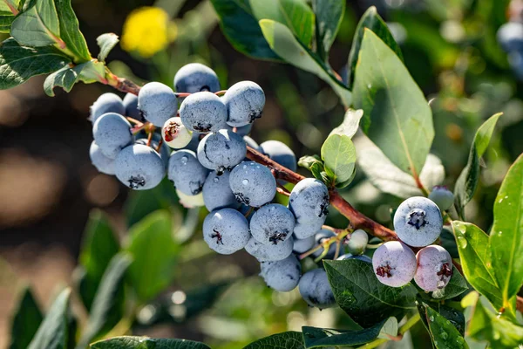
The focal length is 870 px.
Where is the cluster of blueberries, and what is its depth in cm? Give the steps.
Position in the image: (249, 184)
Edge pixels: (98, 100), (443, 286)
Apparent span = sqrt((443 - 98)^2 + (286 - 100)^2) = 392 px
Physical span ≈ 11.3 cm
Distance = focal length * physical span / apparent span = 870 * 11.3 / 392 = 25.1 cm
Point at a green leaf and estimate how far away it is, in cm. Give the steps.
Position in the image: (508, 232)
Edge pixels: (505, 307), (520, 155)
Apparent span = sqrt((520 - 505)^2 + (307 - 155)^2) = 153 px
Physical span ≈ 4.3 cm
Distance = focal length * physical span / apparent span = 870 * 4.3 / 153 = 24.5 cm
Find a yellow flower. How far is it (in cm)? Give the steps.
Position in the image: (147, 31)
Edge pixels: (121, 43), (173, 22)
Apparent span = sqrt((173 - 121)^2 + (43 - 22)^2) = 56 px
Physical span ≈ 3.4 cm
Distance = focal length * physical span / apparent span = 870 * 3.4 / 56 = 52.8 cm
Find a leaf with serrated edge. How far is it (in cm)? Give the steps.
Position in the image: (392, 106)
Edge pixels: (364, 30), (418, 174)
Apparent span = sqrt((418 - 364)^2 + (174 - 30)^2) = 154 px
Physical span ≈ 5.1 cm
Distance = focal length * physical span / apparent span = 870 * 5.1 / 154 = 28.8 cm
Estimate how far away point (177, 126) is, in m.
0.249
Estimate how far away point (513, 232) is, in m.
0.247
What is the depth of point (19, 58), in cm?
25.9
